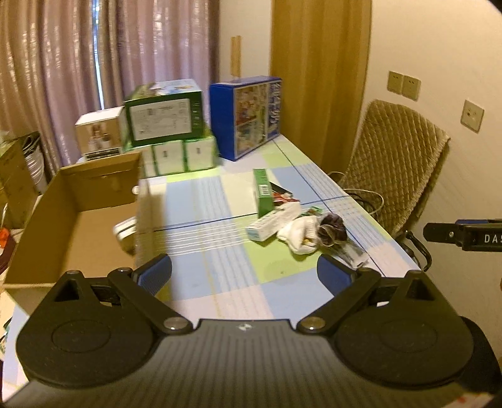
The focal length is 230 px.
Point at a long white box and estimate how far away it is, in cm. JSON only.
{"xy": [271, 223], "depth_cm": 43.7}
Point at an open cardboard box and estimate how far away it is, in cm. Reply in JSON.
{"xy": [78, 220], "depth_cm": 46.1}
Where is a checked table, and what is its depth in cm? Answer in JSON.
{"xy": [204, 201], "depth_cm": 54.4}
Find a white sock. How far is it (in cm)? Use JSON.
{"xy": [300, 234], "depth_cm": 38.9}
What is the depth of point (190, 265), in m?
0.391
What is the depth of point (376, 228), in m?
0.467
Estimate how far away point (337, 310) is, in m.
0.064
